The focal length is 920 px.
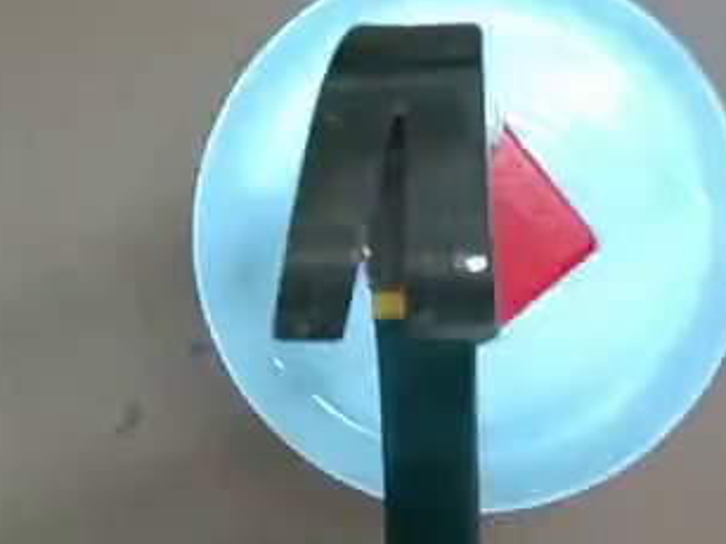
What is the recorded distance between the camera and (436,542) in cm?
12.2

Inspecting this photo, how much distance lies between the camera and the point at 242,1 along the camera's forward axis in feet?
1.043

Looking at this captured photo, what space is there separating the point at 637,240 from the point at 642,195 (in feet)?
0.052

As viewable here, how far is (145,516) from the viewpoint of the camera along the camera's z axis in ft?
1.098

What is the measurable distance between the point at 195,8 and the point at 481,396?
163 millimetres

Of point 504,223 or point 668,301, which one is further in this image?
point 668,301

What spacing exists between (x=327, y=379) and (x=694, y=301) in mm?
131

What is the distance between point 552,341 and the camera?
316 millimetres

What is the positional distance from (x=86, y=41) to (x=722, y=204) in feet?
0.725

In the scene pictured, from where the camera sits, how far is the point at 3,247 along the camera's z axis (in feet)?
1.082

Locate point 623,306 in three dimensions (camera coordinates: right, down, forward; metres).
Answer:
(0.092, 0.012, 0.314)

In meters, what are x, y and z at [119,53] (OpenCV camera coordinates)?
(-0.079, -0.072, 0.322)

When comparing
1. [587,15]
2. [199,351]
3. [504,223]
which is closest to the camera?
[504,223]

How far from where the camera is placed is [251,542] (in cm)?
33.3

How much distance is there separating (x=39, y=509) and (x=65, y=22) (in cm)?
16.7

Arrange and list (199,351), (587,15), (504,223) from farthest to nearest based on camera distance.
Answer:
(199,351)
(587,15)
(504,223)

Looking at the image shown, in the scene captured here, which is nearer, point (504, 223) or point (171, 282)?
point (504, 223)

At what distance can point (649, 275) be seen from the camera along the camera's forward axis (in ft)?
1.024

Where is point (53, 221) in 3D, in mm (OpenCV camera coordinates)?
(-103, -17, 328)

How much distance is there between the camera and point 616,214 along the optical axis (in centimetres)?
31.2

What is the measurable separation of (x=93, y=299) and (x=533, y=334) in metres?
0.152

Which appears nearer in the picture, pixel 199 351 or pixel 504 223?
pixel 504 223

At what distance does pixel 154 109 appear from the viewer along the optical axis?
323mm
